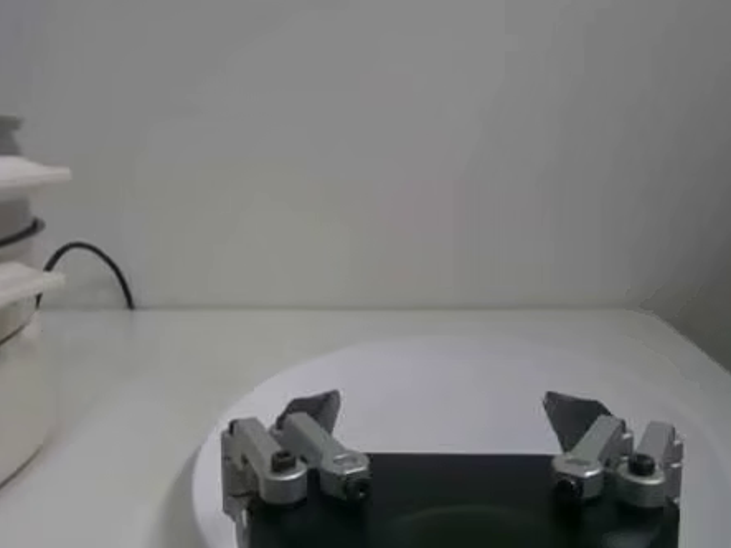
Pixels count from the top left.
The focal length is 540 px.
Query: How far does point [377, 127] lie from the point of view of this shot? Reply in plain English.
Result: The depth is 607 millimetres.
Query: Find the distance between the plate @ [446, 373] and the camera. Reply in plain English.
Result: I'd say 442 millimetres.
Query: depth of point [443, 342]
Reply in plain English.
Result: Roughly 468 millimetres from the viewpoint.
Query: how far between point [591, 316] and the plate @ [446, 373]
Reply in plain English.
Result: Estimated: 272 millimetres.
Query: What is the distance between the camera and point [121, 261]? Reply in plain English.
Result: Point [121, 261] sits about 676 millimetres away.
